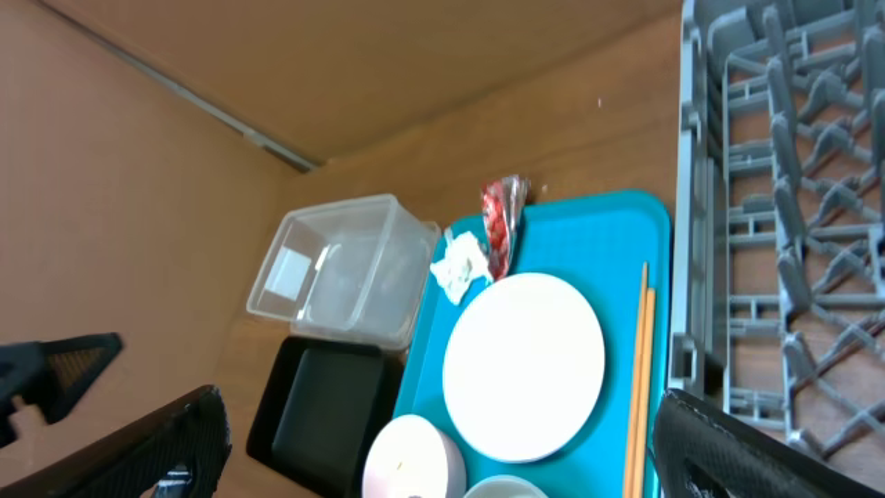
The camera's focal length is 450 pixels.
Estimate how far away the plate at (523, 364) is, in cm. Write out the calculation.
True size ~ 18.8 cm
Opposite edges: (493, 459), (554, 276)
Apparent size = sqrt((554 - 493)**2 + (459 - 276)**2) = 193 px
Distance = focal length * true size / apparent size = 450 * 18.8 / 193 = 43.8 cm
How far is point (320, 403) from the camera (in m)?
0.665
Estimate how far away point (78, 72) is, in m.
0.844
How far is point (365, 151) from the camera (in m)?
0.927
